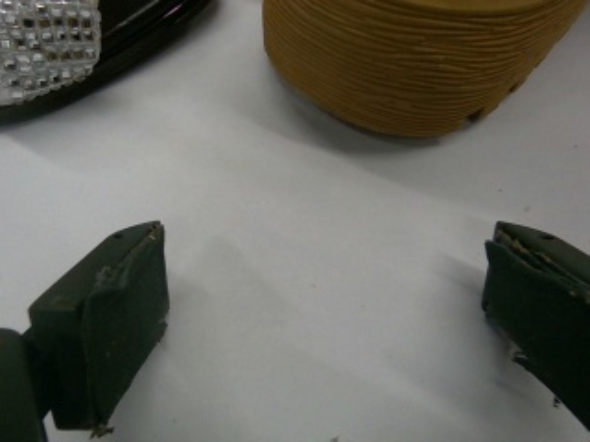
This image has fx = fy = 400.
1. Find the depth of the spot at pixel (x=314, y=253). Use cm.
~11.0 centimetres.
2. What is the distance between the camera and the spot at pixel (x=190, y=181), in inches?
~4.8 inches.
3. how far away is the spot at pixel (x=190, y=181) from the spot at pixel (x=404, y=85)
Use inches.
~2.6 inches.
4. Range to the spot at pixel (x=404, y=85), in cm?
~10.7 centimetres.
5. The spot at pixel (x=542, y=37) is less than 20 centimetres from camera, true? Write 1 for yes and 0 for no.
1
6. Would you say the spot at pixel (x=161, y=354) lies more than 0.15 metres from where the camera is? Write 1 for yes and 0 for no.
0
